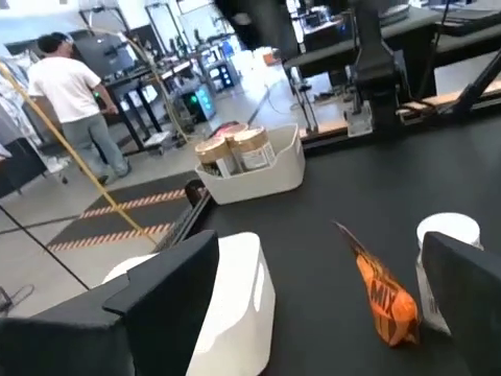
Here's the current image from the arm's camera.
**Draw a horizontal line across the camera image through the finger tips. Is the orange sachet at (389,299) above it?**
No.

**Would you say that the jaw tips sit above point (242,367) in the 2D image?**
Yes.

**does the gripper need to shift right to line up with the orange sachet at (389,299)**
Yes.

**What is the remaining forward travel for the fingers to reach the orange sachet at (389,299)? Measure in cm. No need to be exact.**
14 centimeters.

